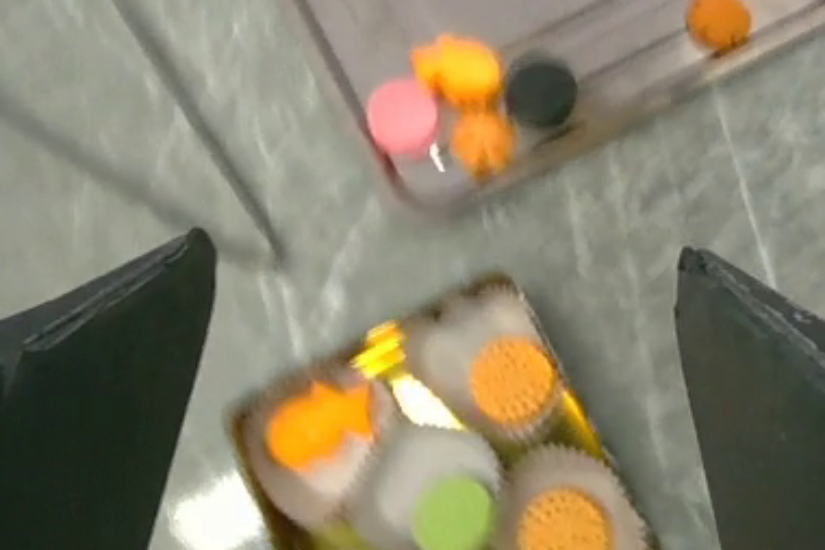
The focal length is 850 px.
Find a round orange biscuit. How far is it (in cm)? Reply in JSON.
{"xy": [563, 525], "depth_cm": 43.6}
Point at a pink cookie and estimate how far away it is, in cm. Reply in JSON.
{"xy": [404, 120], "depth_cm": 53.6}
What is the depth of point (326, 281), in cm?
51.4
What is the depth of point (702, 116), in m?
0.536
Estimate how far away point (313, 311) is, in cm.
50.7
